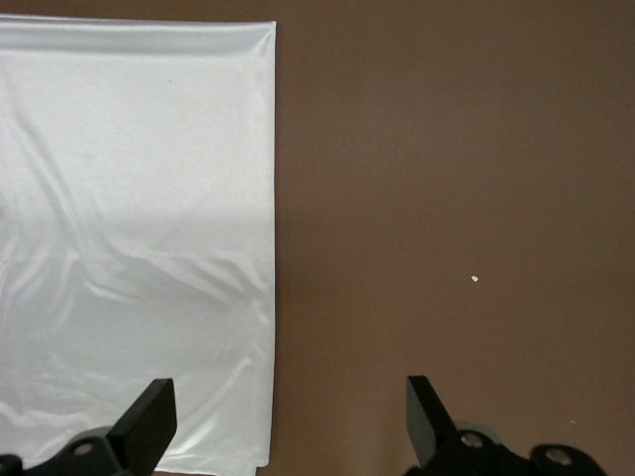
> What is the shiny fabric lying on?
The shiny fabric is lying on a brown surface.
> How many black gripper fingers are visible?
Two
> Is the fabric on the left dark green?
No, the fabric on the left is white.
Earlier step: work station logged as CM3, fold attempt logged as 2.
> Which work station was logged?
CM3
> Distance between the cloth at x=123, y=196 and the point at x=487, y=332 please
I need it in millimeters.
590
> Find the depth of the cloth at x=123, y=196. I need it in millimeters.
579
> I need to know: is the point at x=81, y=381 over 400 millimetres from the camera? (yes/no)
Yes
